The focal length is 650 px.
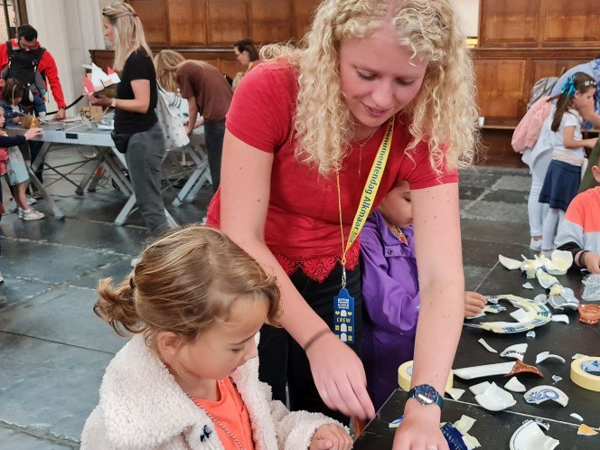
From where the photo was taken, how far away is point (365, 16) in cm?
125

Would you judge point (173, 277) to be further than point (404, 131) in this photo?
No

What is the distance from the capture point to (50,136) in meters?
6.48

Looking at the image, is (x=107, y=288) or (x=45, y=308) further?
(x=45, y=308)

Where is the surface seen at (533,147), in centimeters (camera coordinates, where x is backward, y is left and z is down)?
(-493, -181, -60)

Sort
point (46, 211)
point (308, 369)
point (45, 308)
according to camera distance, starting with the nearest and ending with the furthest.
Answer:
point (308, 369) → point (45, 308) → point (46, 211)

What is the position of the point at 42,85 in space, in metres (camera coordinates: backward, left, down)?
(-7.38, 2.78, -1.52)

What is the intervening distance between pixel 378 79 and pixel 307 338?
1.84 feet

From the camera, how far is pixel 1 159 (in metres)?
5.39

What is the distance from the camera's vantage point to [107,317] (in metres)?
1.24

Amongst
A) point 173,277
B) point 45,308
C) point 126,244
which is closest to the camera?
point 173,277

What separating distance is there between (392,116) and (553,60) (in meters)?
8.47

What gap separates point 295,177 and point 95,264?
4017 mm

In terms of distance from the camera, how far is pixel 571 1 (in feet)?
29.2

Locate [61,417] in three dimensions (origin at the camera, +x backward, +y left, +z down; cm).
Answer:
(-302, 107, 87)

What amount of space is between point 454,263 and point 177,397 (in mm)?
693

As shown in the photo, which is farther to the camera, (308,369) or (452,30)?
(308,369)

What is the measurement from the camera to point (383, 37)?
124 cm

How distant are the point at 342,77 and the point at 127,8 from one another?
413 centimetres

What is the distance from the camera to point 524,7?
9091mm

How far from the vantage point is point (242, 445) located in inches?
50.7

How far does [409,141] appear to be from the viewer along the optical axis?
5.14 feet

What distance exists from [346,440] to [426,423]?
0.22m
